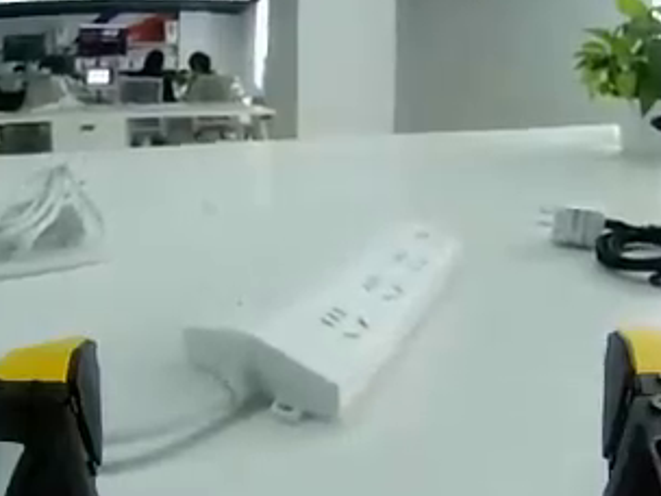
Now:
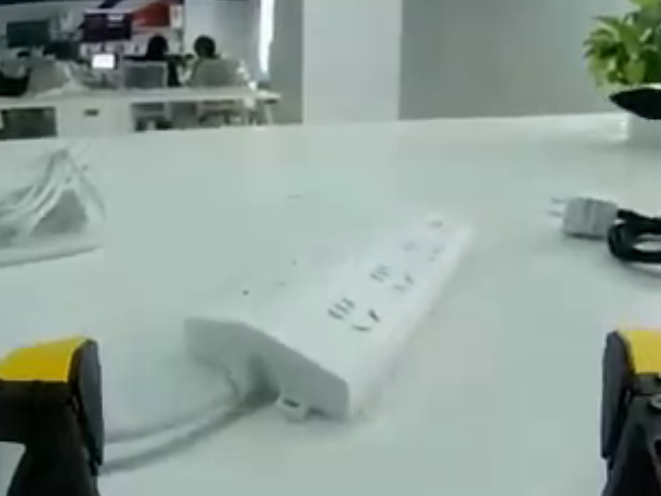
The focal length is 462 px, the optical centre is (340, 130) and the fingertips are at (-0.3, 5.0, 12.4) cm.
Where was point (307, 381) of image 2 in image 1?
[301, 387]
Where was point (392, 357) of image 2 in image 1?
[383, 363]
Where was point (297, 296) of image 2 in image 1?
[290, 305]
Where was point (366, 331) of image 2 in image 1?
[356, 338]
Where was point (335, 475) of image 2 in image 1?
[328, 475]
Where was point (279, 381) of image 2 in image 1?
[274, 387]
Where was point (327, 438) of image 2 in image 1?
[321, 441]
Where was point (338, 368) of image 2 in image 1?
[330, 374]
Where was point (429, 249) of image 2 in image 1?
[419, 259]
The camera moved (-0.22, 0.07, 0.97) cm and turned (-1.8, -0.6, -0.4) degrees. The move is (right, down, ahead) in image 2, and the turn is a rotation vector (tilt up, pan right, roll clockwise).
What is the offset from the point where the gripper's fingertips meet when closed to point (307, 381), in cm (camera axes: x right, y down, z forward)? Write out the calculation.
Same point in image 1: (301, 387)
Lens distortion: too large to triangulate
Depth by eye ≈ 17.0 cm
Right of the camera ≈ -1.4 cm
Down from the camera ≈ 10.4 cm
From the fingertips = (right, down, depth) − fingertips = (-1.4, 10.4, 17.0) − (-0.3, 5.0, 12.4) = (-1.1, 5.4, 4.6) cm
Between the fingers? no
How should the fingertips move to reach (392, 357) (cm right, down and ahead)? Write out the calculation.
Same point in image 1: (383, 363)
Lens distortion: too large to triangulate
Depth by eye ≈ 19.9 cm
Right of the camera ≈ 2.4 cm
Down from the camera ≈ 10.8 cm
From the fingertips = (right, down, depth) − fingertips = (2.4, 10.8, 19.9) − (-0.3, 5.0, 12.4) = (2.7, 5.8, 7.5) cm
Between the fingers? no
